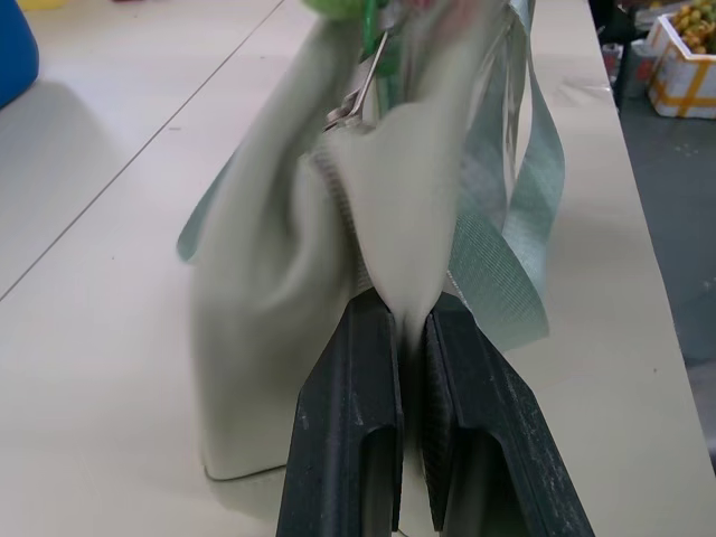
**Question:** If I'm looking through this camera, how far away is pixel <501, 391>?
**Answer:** 6.4 cm

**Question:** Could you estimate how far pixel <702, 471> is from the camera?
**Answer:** 19.0 cm

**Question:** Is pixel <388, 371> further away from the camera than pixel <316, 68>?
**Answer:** no

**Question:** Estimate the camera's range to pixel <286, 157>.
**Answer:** 10.2 cm

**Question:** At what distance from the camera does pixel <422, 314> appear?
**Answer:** 7.7 cm

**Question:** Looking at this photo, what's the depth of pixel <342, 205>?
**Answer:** 9.0 cm

